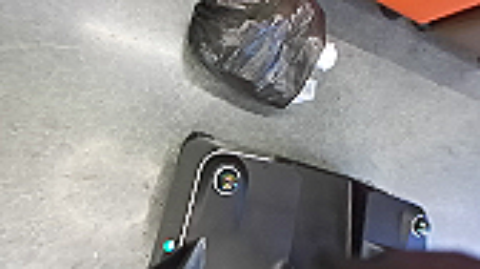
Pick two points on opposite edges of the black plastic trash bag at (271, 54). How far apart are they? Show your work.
Physical size ≈ 30.2 cm
Opposite edges: (198, 54), (321, 54)
Size in pixels = 321 - 198 = 123 px
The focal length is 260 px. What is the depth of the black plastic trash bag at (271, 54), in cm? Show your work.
Distance = focal length * physical size / size in pixels = 260 * 30.2 / 123 = 63.8 cm
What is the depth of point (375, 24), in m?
1.012
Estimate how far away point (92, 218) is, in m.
0.704
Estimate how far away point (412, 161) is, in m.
1.103
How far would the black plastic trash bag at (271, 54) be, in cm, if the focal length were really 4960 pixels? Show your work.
Distance = focal length * physical size / size in pixels = 4960 * 30.2 / 123 = 1217.8 cm
